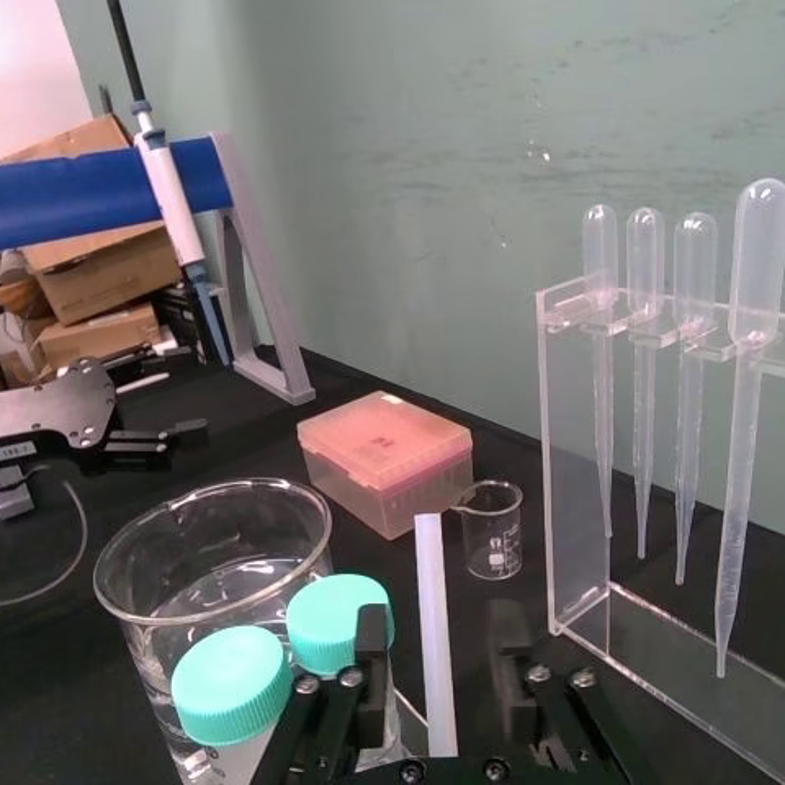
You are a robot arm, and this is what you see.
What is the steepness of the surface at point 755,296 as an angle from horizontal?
84°

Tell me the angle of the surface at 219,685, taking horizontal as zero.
2°

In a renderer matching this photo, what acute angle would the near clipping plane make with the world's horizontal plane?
67°

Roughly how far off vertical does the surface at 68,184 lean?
14°

